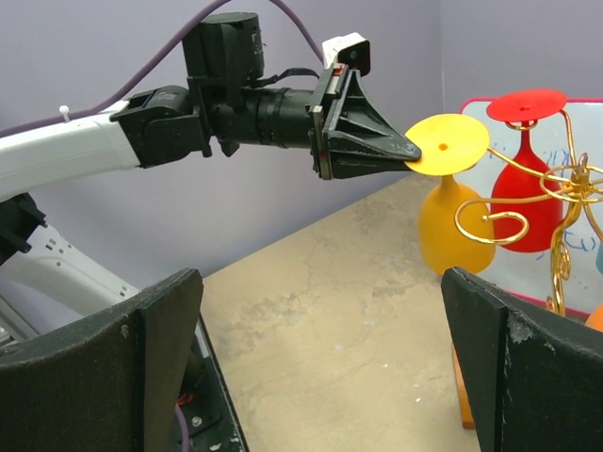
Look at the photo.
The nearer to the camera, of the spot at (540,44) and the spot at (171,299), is the spot at (171,299).
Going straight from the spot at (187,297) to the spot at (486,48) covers 87 centimeters.
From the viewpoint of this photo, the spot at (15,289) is 78 centimeters away.
